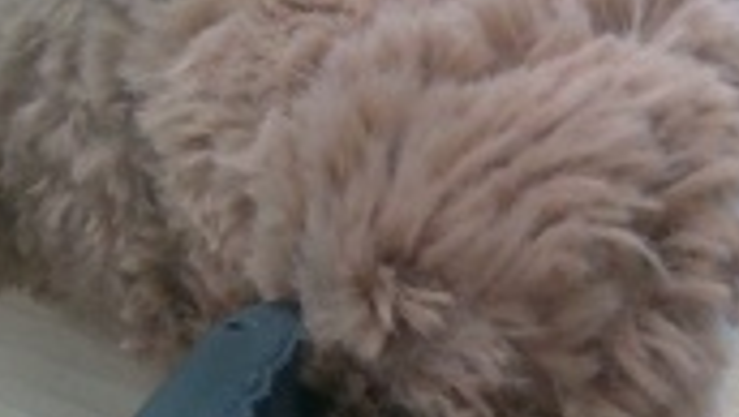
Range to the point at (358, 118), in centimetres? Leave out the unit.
9.1
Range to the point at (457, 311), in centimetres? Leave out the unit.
8.1
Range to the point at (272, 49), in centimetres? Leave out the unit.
11.8
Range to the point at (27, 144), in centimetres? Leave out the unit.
17.7
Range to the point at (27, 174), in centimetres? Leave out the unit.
17.9
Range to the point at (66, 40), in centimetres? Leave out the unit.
17.2
